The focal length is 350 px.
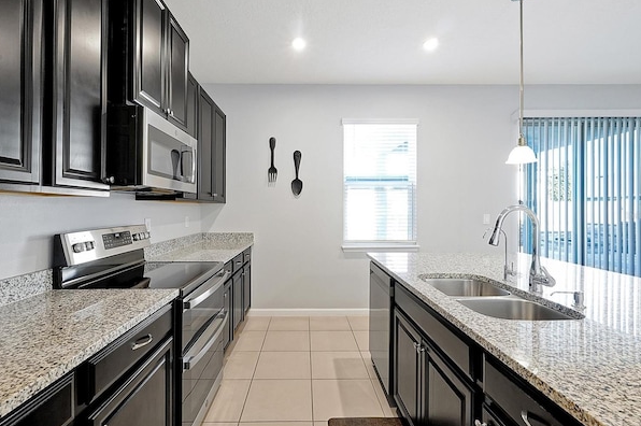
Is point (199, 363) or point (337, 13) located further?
point (337, 13)

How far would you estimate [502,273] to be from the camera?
2000 millimetres

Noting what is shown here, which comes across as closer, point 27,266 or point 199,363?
point 27,266

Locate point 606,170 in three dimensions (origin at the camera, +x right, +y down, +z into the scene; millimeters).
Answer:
(3327, -494, 4049)

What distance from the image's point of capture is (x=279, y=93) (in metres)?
4.12

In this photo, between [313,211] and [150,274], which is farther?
[313,211]

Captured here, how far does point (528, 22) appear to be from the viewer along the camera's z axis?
2783 millimetres

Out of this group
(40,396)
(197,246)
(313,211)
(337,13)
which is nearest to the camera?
(40,396)

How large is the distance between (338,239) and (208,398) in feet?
7.77

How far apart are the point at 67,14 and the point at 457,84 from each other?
12.9 ft

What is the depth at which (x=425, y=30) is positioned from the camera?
289cm

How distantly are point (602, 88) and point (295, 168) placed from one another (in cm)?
378

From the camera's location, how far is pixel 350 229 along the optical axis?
418cm

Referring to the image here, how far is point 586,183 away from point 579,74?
1222mm

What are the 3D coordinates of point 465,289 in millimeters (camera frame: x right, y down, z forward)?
(853, 454, 2041)

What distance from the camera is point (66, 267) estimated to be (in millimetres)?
1642

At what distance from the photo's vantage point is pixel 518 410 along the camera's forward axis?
0.85m

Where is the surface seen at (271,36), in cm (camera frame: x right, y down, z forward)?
(-42, -152, 299)

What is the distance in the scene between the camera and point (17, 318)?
1162 millimetres

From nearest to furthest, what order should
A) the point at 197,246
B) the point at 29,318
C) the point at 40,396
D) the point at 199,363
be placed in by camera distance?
the point at 40,396
the point at 29,318
the point at 199,363
the point at 197,246

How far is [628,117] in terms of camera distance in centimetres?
410

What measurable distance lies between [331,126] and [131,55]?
2.76 metres

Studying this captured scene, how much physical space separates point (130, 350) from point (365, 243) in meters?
3.21
